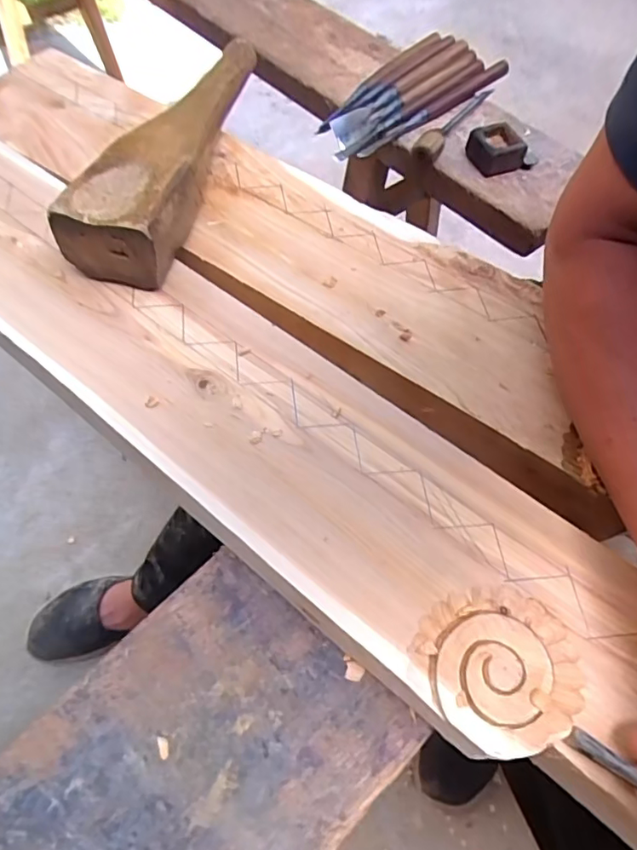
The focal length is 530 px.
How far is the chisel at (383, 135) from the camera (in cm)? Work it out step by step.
Edge pixels: (334, 154), (506, 61)
True size ≈ 22.7 cm
Size in pixels = √((506 − 334)² + (154 − 61)²) = 196 px
Depth = focal length × true size / size in pixels = 530 × 22.7 / 196 = 61.4 cm
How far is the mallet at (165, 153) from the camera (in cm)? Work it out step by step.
Edge pixels: (235, 38), (104, 281)
True size ≈ 20.2 cm
Size in pixels = √((235 − 104)² + (281 − 38)²) = 276 px
Depth = focal length × true size / size in pixels = 530 × 20.2 / 276 = 38.8 cm
